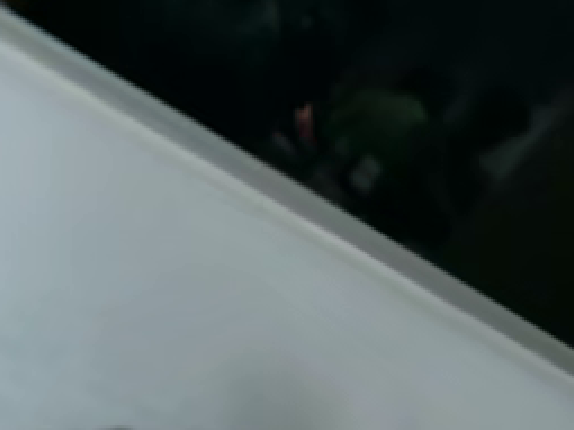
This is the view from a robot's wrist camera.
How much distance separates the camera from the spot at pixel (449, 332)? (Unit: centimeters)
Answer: 70cm
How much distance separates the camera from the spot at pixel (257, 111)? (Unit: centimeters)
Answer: 83cm
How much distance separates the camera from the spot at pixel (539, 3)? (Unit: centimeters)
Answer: 89cm
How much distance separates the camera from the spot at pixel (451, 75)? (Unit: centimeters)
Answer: 89cm
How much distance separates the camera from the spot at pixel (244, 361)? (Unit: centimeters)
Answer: 66cm
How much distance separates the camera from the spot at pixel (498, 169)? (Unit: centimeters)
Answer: 95cm
